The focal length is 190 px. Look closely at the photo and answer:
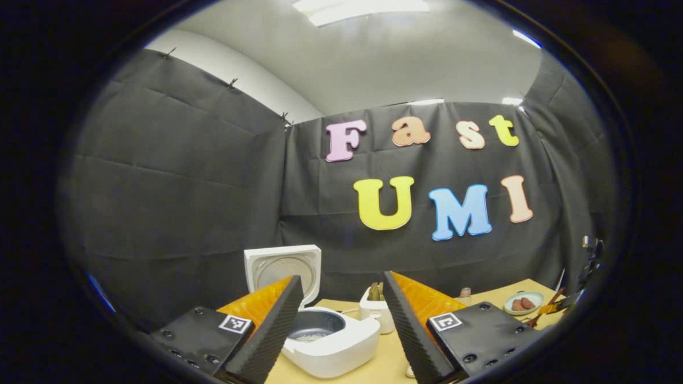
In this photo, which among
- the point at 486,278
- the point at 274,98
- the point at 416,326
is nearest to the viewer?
the point at 416,326

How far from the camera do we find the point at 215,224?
30.49 inches

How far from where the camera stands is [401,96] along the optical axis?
2.605m

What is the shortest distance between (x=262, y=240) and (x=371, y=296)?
2.561 ft

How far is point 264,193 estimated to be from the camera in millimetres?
1170

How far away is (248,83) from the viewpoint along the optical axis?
1.753 metres

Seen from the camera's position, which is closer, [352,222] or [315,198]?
[352,222]

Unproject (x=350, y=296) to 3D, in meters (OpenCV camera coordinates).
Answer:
(0.050, 0.706, 0.925)

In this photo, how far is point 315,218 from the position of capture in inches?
44.94

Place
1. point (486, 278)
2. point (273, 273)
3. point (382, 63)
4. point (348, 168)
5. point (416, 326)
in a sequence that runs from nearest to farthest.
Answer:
1. point (416, 326)
2. point (273, 273)
3. point (486, 278)
4. point (348, 168)
5. point (382, 63)

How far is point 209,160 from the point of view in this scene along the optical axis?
2.562ft

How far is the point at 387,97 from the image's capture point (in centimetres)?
273.6

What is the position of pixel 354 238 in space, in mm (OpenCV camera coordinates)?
(72, 305, 1019)

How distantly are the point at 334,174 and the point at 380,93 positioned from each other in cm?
241.8

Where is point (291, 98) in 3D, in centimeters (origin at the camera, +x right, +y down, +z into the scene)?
(-85.5, -179.5, 265.0)

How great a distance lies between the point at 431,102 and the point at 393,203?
91.4cm

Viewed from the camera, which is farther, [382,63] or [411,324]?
[382,63]

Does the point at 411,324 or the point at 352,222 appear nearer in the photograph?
the point at 411,324

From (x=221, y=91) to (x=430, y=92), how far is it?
285.2cm

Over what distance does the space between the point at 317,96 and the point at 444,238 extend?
3.257 meters

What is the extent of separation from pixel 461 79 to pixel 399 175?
233.6cm

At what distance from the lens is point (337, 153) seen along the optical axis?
1.254 m

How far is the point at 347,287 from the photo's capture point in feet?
3.105
